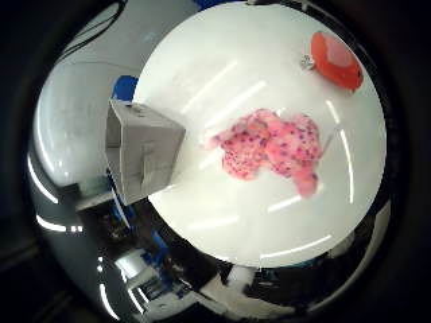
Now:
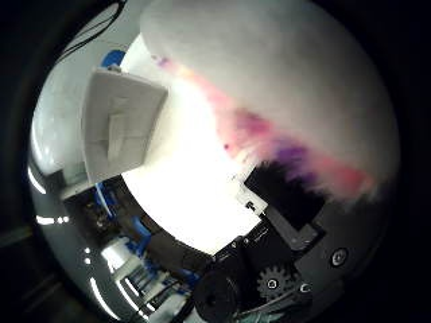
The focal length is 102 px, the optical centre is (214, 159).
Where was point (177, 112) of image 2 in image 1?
[195, 147]
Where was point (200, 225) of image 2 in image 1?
[218, 235]
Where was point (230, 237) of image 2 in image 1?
[244, 245]
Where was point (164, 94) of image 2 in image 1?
[183, 132]
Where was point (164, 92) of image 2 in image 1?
[183, 130]
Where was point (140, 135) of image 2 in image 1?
[166, 165]
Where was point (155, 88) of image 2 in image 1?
[176, 128]
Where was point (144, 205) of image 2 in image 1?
[168, 219]
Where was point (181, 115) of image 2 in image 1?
[198, 149]
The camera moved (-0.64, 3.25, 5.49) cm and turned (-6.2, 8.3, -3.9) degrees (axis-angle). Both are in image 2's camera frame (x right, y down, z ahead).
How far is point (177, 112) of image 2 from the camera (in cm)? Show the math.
In image 1: (195, 147)
Lens distortion: too large to triangulate
Depth by eye ≈ 18.6 cm
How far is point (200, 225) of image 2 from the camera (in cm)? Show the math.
In image 1: (218, 235)
Lens distortion: too large to triangulate
Depth by eye ≈ 23.7 cm
